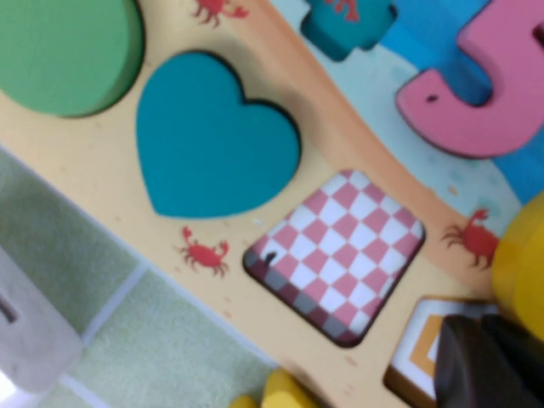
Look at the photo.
Question: Depth to pixel x=118, y=202, please. A rough figure will do. Tell me briefly.
Answer: Relative to the camera, pixel x=118, y=202 sits at a depth of 12 centimeters.

Question: how far away is the pink-checkered square at x=336, y=256 from the camera in this shot
A rough figure will do. Tell me briefly.
Answer: From the viewpoint of this photo, the pink-checkered square at x=336, y=256 is 12 centimeters away.

Question: I need to know which of pixel x=178, y=182 and pixel x=173, y=360 is farther from the camera. Tell me briefly.
Answer: Between pixel x=178, y=182 and pixel x=173, y=360, the greater distance from the camera belongs to pixel x=173, y=360.

Question: What is the depth value of pixel x=46, y=82? A rough figure will do. Tell me briefly.
Answer: The depth of pixel x=46, y=82 is 11 centimeters.

Question: Camera-to-pixel x=522, y=178 range? A rough figure will do. Tell me briefly.
Answer: Pixel x=522, y=178 appears at a camera distance of 11 centimeters.

Question: is pixel x=297, y=367 closer than 24 centimeters to the camera
(Y/N)
Answer: Y

Question: please estimate depth for pixel x=52, y=178
A rough figure will do. Tell me briefly.
Answer: The distance from the camera to pixel x=52, y=178 is 12 centimeters.

